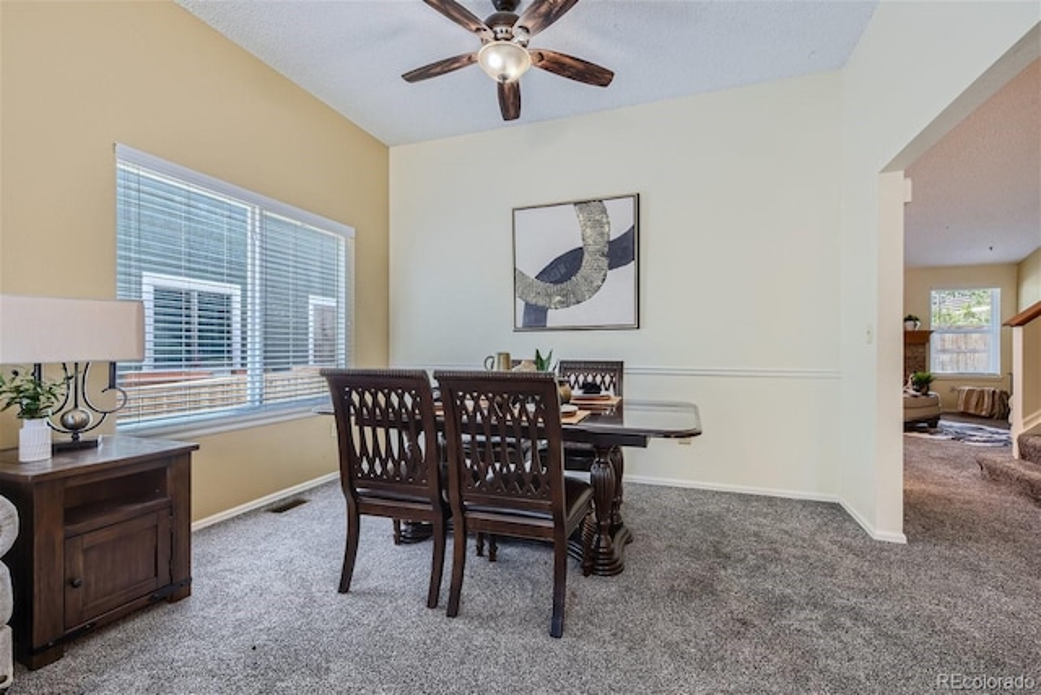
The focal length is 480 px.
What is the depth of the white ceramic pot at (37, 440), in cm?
167.2
